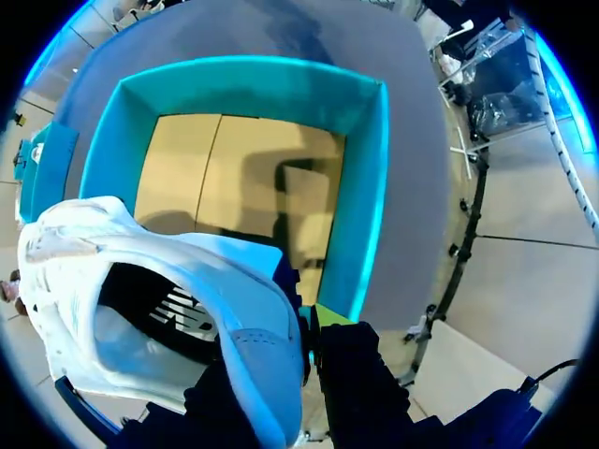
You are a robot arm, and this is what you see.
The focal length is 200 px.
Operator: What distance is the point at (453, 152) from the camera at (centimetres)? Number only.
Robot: 114.1
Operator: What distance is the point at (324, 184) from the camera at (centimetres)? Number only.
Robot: 29.5
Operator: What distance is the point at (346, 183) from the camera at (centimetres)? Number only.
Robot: 25.9
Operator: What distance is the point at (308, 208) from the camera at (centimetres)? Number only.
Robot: 29.4
